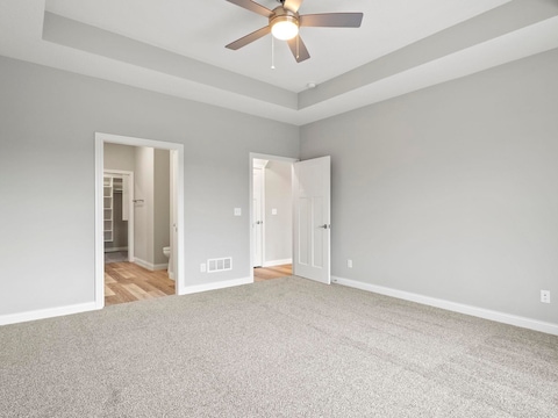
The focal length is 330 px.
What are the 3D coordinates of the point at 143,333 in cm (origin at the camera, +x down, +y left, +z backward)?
(116, 124, -312)

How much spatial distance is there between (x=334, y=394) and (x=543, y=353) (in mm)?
1857

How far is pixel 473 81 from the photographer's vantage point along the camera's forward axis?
11.4 feet

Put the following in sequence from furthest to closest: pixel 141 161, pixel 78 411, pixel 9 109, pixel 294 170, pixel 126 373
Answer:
pixel 141 161 > pixel 294 170 > pixel 9 109 > pixel 126 373 > pixel 78 411

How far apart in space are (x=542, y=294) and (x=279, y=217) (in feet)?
15.7

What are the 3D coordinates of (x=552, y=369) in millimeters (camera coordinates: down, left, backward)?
(1162, -1980, -2273)

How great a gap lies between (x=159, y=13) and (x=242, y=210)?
2.80 metres

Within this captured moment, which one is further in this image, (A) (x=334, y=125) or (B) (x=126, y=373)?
(A) (x=334, y=125)

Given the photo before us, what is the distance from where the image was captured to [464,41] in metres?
2.98

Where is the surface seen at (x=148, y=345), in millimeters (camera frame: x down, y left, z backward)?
(1156, 1098, -2854)

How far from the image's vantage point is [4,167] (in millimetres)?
3411

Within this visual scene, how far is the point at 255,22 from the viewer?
3.12 meters

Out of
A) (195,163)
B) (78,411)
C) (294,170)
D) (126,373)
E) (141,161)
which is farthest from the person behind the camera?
(141,161)

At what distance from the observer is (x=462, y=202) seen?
142 inches

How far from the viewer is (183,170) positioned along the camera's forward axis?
4555mm

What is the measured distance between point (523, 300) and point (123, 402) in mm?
3526

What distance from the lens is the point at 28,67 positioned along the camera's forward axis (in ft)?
11.6

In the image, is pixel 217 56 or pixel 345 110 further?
pixel 345 110

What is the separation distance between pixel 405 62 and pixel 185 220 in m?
3.33

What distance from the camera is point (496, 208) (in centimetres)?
332

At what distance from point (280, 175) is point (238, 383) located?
5.22 m

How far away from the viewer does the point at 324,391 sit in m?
2.05
